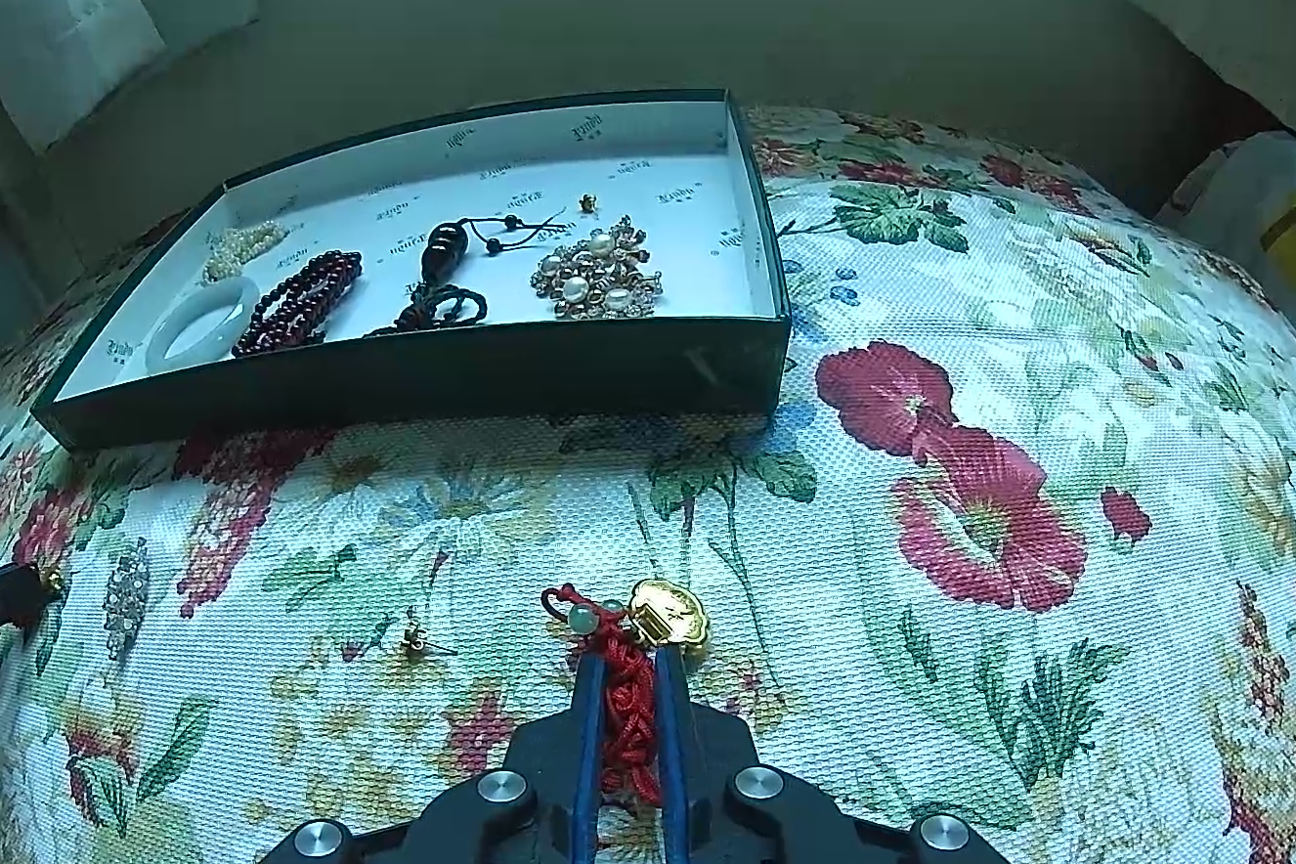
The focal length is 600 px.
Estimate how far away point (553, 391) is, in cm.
16.8
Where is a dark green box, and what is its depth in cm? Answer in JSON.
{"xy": [429, 385], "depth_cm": 16.7}
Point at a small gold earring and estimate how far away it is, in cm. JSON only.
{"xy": [419, 641], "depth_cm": 13.8}
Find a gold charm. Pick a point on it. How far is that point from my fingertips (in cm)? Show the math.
Where the fingertips would meet: at (635, 685), depth ≈ 12.9 cm
Gold charm: at (673, 620), depth ≈ 13.1 cm
Ahead = object depth − fingertip depth = 13.1 − 12.9 = 0.2 cm
Right of the fingertips ≈ 0.8 cm
Down from the fingertips ≈ -1.4 cm
Straight-line distance = √(ahead² + right² + down²) = √(0.2² + 0.8² + (-1.4)²) = 1.6 cm
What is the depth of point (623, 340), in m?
0.15
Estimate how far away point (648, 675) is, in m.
0.12
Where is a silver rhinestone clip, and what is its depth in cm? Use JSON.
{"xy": [126, 595], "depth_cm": 14.6}
